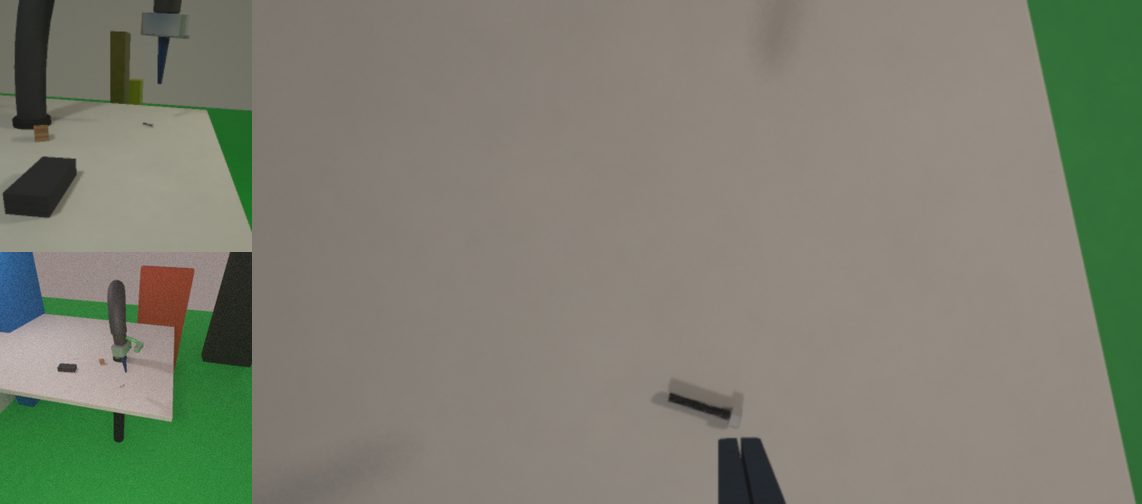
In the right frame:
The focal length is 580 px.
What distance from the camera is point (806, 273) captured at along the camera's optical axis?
238mm

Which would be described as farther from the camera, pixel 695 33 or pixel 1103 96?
pixel 1103 96

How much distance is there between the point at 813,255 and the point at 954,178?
0.210ft

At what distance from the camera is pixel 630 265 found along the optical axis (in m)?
0.243

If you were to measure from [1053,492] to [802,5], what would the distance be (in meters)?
0.222

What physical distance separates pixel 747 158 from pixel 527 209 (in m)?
0.095

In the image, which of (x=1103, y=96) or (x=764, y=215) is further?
(x=1103, y=96)

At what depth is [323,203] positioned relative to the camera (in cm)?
25.1

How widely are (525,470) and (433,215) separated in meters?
0.117

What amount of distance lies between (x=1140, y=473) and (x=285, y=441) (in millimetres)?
1255

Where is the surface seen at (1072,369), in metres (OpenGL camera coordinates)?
(0.151, -0.047, -0.233)

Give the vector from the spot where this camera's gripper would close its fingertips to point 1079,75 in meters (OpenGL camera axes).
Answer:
(0.636, 0.344, -0.841)

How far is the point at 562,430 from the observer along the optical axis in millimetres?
250

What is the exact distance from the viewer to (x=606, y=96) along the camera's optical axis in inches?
9.42

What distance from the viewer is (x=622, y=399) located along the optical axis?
0.247 meters

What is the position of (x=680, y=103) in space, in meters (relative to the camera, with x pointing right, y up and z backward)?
(-0.007, 0.061, -0.237)

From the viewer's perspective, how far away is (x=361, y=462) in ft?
0.844

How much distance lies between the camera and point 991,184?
231mm

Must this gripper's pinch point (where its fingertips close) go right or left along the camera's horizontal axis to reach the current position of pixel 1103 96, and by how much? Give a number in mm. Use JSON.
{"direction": "right", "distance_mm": 674}

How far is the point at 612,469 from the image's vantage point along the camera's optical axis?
24.9 centimetres

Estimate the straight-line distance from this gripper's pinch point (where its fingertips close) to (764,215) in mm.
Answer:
119

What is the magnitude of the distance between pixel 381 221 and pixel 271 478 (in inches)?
5.03

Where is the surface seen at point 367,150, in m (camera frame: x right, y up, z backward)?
(-0.141, 0.043, -0.248)
